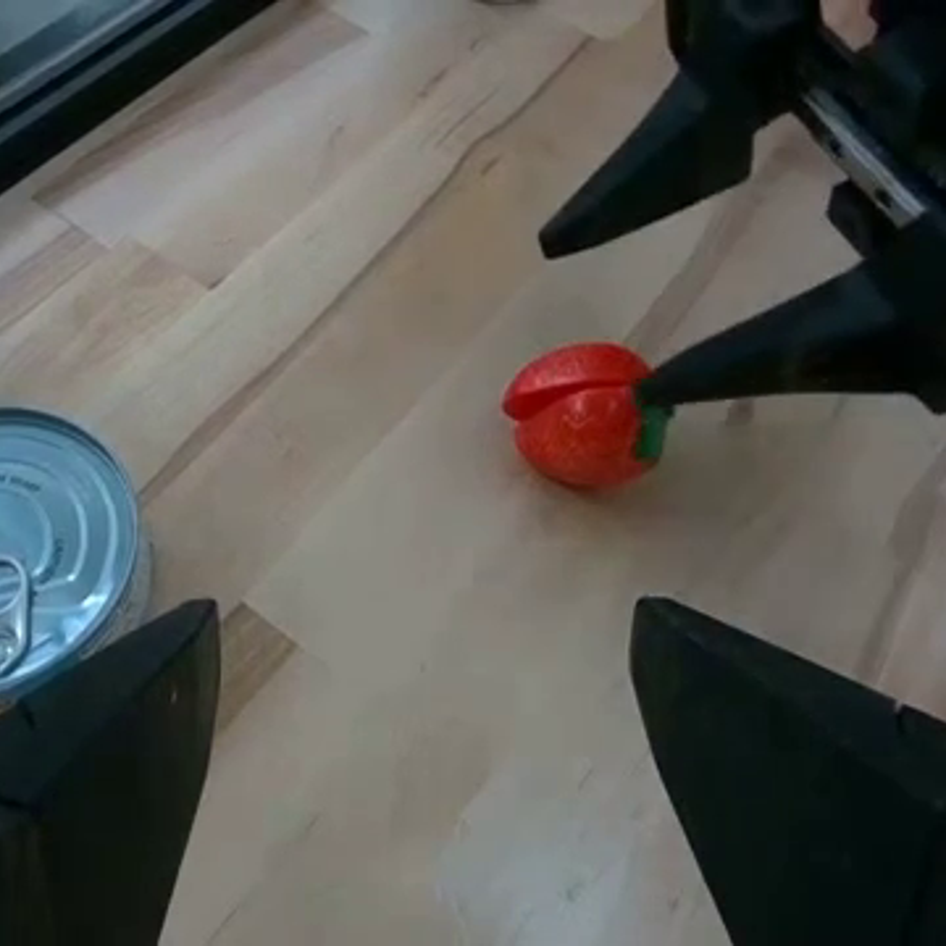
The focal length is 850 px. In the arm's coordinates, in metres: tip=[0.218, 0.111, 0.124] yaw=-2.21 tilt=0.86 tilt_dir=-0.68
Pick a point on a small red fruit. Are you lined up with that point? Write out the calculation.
Small red fruit: at (582, 419)
Going straight down, the gripper lands at: (373, 801)
Gap right in the image ≈ 0.062 m
Gap up in the image ≈ 0.103 m
Image right, in the arm's axes = (cos(yaw), sin(yaw)) = (cos(-2.21), sin(-2.21)) = (-0.597, -0.803)
Image up, in the arm's axes = (-sin(yaw), cos(yaw)) = (0.803, -0.597)
Move = gap right × image right + gap up × image up = 0.062 × (-0.597, -0.803) + 0.103 × (0.803, -0.597) = (0.046, -0.111) m
Goal = tip + move = (0.218, 0.111) + (0.046, -0.111) = (0.264, 0.000) m
Length of the move = √(0.046² + (-0.111)²) = 0.120 m
Lined up (within 0.02 m)? 0.120 ≥ 0.02, so no
